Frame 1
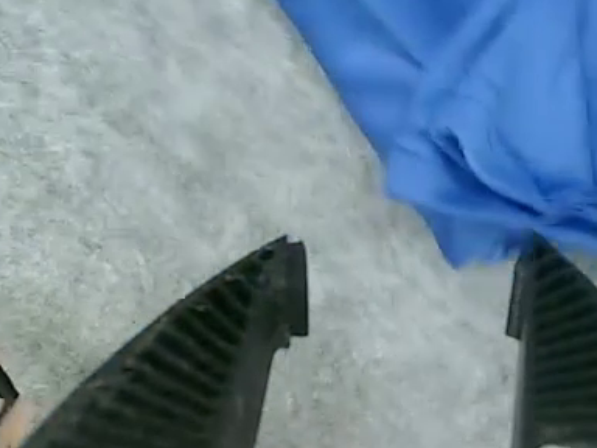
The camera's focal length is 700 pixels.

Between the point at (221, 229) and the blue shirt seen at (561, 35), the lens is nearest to the blue shirt seen at (561, 35).
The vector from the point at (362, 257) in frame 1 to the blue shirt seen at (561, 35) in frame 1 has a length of 10.1 centimeters.
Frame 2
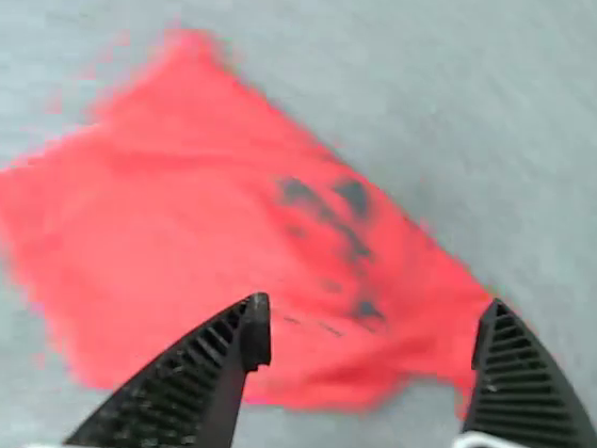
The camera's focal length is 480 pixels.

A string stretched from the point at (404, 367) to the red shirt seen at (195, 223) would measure 17.5 centimeters.
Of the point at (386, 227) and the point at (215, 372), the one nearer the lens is the point at (215, 372).
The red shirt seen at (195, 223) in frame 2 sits 34.2 centimeters from the camera.
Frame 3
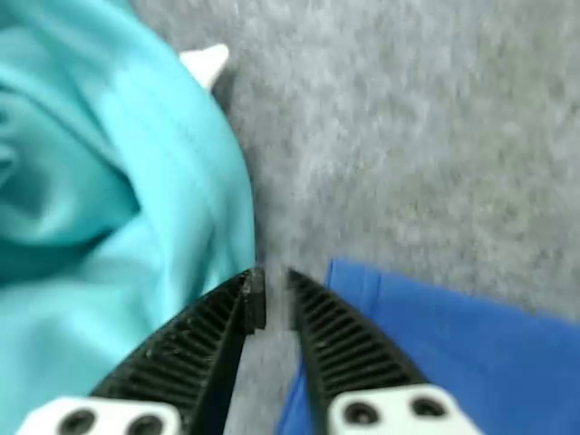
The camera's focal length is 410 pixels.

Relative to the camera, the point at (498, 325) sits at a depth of 15.6 centimeters.
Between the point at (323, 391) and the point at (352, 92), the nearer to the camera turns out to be the point at (323, 391).
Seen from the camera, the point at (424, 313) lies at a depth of 15.5 centimeters.
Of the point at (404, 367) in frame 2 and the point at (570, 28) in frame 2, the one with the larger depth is the point at (570, 28) in frame 2.
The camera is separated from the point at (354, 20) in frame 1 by 19.9 centimeters.
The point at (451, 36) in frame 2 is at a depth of 40.2 centimeters.
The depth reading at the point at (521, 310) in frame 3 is 15.6 centimeters.
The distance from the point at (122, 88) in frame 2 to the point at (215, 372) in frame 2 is 32.5 centimeters.
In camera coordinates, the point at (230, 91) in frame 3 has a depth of 13.8 centimeters.
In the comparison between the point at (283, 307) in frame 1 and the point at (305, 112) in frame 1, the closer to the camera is the point at (283, 307) in frame 1.
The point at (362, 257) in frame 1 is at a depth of 25.2 centimeters.
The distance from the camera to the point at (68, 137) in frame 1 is 23.2 centimeters.
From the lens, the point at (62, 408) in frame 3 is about 7.1 centimeters away.
